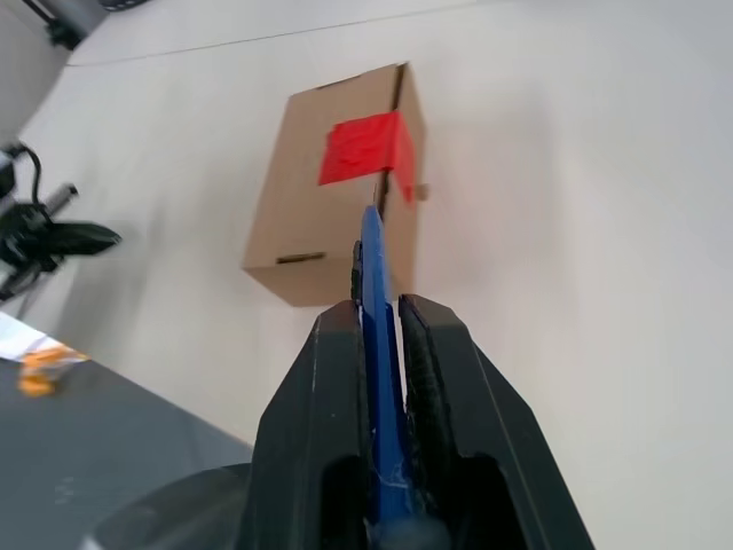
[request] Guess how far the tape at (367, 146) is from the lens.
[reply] About 0.265 m
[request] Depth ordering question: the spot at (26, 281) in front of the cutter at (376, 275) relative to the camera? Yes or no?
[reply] No
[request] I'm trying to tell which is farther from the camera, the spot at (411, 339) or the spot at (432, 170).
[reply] The spot at (432, 170)
